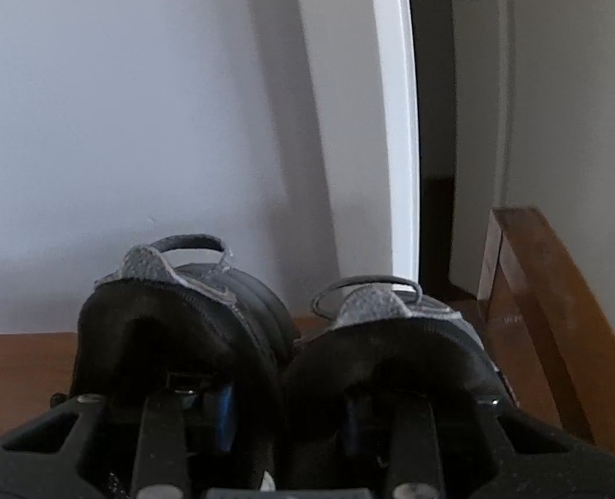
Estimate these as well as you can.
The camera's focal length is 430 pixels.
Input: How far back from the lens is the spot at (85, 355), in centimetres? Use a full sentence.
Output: The spot at (85, 355) is at a depth of 9 cm.
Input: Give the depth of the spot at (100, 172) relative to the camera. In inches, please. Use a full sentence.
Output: Seen from the camera, the spot at (100, 172) lies at a depth of 14 in.
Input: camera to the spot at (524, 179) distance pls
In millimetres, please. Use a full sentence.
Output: The depth of the spot at (524, 179) is 891 mm.
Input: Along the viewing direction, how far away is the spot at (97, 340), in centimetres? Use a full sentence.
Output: The camera sees the spot at (97, 340) at a depth of 9 cm.
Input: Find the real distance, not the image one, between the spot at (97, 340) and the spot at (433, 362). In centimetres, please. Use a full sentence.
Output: The estimated distance from the spot at (433, 362) to the spot at (97, 340) is 7 cm.
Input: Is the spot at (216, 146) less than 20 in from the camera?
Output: yep
